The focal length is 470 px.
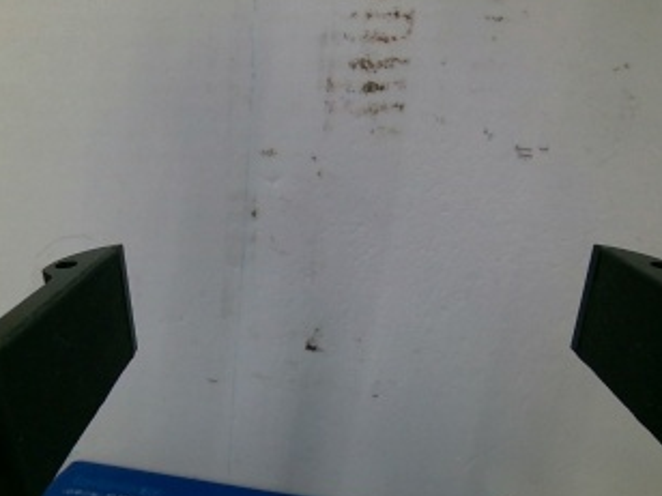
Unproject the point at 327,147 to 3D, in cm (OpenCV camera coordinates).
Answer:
(-0.2, -5.1, 23.5)

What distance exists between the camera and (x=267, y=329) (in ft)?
0.807

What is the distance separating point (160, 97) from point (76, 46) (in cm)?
5.1

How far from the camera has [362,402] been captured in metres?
0.249

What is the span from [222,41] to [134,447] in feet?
0.737

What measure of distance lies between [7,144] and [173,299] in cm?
12.1

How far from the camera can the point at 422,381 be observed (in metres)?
0.246

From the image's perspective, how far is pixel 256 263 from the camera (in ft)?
0.796

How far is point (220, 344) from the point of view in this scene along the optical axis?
248 millimetres

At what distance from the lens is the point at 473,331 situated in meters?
0.242

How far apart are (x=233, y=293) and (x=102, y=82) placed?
0.128m

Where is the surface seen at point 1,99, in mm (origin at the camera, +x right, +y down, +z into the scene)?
(-175, -79, 239)

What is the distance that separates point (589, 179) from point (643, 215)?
0.105ft

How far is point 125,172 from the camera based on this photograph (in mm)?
240

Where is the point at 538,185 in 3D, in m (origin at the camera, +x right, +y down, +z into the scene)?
(0.102, -0.031, 0.234)

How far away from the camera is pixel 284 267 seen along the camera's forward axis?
242mm

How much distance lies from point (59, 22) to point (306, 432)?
0.825ft

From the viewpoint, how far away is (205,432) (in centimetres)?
25.4
